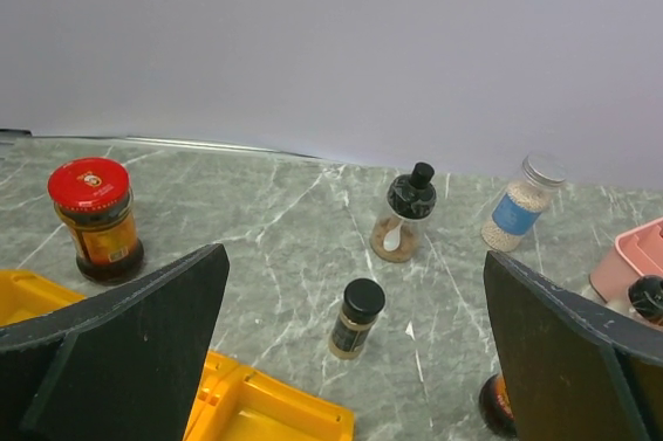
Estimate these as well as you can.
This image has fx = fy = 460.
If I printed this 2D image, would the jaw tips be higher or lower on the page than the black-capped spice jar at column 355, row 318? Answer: Higher
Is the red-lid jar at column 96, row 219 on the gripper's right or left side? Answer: Left
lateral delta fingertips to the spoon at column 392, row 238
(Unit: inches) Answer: 1.1 in right
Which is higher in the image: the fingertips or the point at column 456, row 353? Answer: The fingertips
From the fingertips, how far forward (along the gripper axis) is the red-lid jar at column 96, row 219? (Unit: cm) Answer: 17.3 cm
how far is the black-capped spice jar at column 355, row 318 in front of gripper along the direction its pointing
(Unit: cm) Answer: 11.5 cm
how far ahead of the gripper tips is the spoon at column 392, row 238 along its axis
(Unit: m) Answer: 0.259 m
